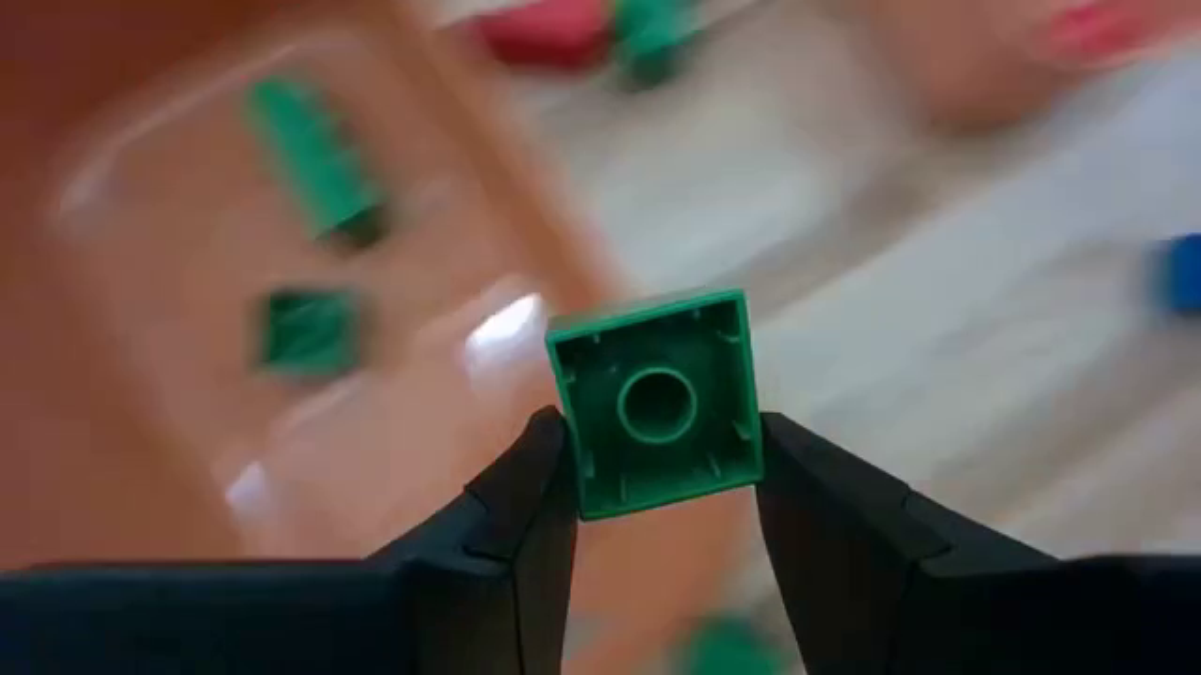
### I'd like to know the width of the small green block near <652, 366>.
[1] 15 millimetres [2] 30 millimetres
2

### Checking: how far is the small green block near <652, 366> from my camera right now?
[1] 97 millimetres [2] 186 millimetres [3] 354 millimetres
1

